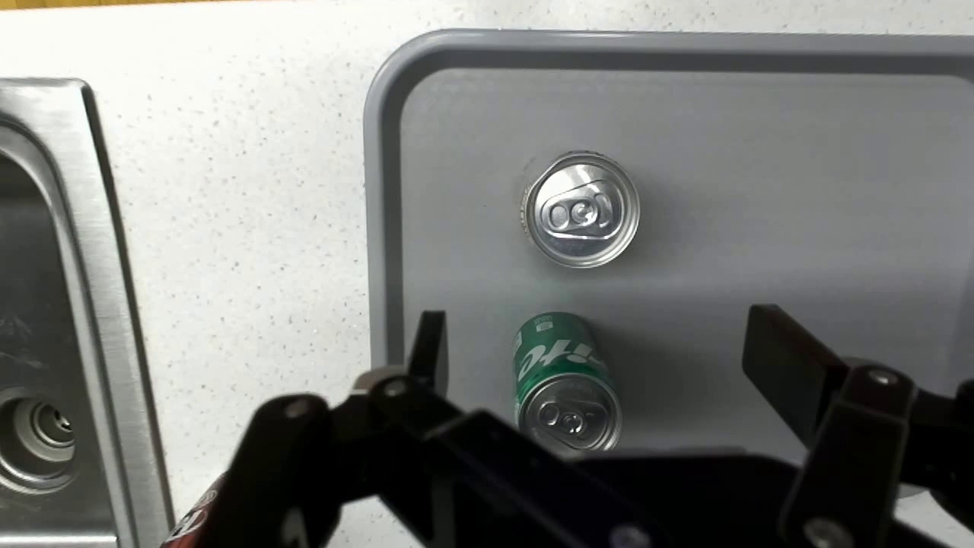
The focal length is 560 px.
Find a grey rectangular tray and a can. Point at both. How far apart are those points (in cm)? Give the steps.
Grey rectangular tray: pixel (789, 139), depth ≈ 35.2 cm
Can: pixel (566, 398), depth ≈ 28.1 cm
Difference across the image ≈ 21.1 cm
Depth difference = 35.2 - 28.1 = 7.1 cm
Straight-line distance = √(difference across the image² + depth difference²) = √(21.1² + 7.1²) = 22.3 cm
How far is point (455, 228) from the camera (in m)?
0.37
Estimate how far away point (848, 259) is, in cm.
36.8
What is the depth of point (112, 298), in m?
0.39
